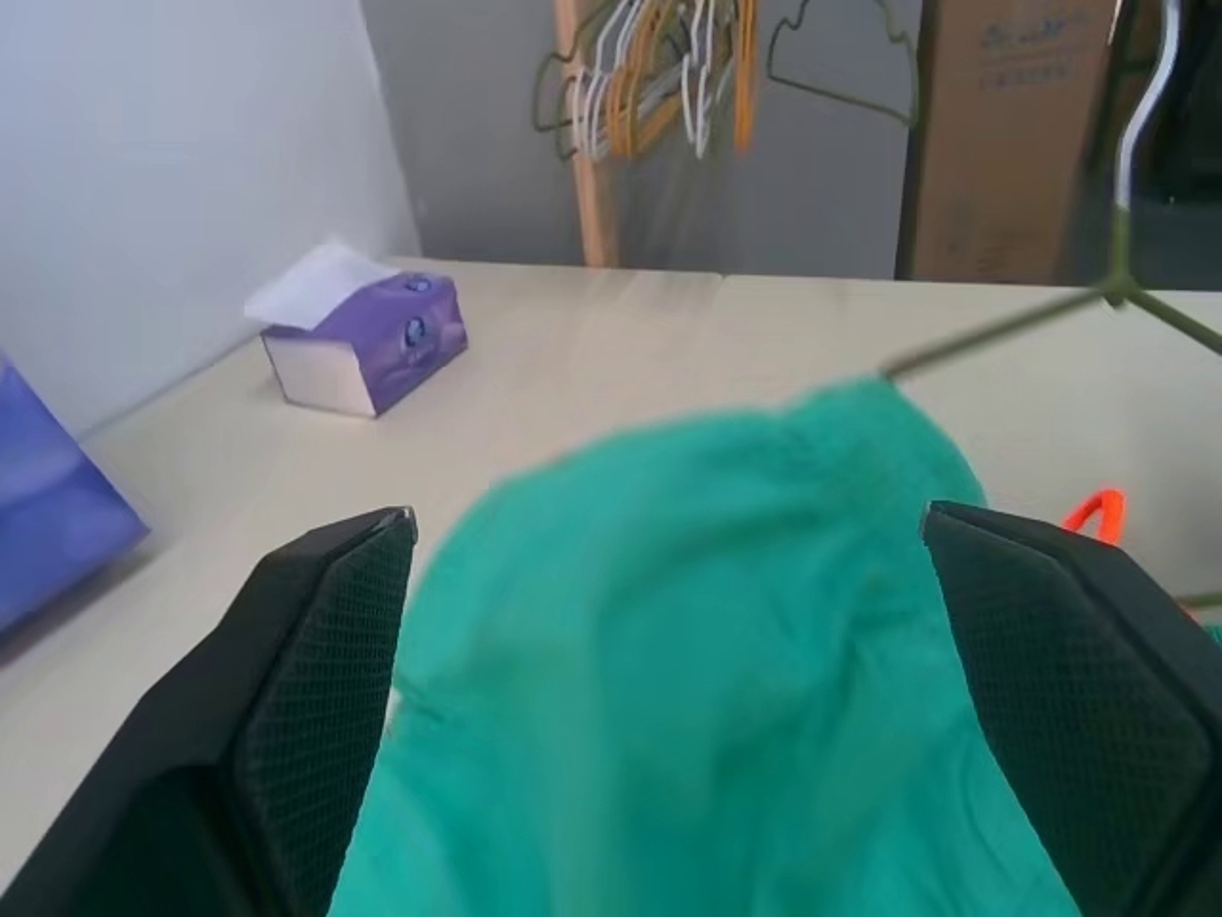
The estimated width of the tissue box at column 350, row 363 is 90 millimeters.
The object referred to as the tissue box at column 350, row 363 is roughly 150 millimeters long.
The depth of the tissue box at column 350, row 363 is 540 millimeters.
